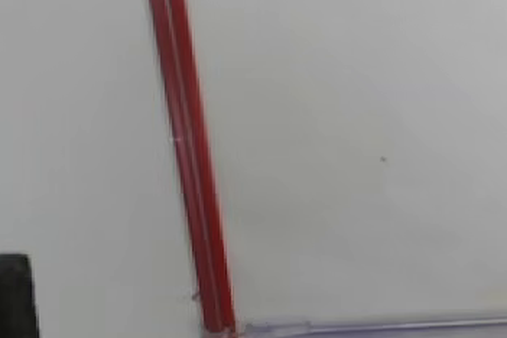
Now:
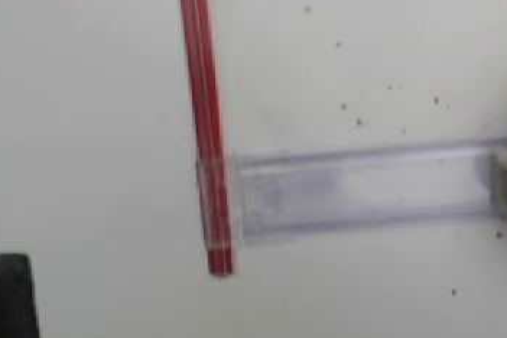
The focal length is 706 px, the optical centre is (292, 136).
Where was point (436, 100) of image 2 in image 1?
out of view
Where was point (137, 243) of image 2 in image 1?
out of view
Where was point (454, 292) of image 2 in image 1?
out of view
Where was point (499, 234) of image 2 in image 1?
out of view
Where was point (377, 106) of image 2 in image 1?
out of view
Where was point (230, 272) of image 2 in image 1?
out of view
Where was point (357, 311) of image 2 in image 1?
out of view
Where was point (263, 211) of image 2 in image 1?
out of view
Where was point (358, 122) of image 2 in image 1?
out of view
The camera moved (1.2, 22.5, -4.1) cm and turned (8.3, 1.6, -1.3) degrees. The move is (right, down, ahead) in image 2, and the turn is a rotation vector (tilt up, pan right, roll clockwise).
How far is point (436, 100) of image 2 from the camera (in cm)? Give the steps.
In image 1: out of view, so can't triangulate
Depth by eye ≈ 28.9 cm
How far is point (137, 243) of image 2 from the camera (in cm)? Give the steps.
In image 1: out of view, so can't triangulate
Depth by eye ≈ 30.4 cm
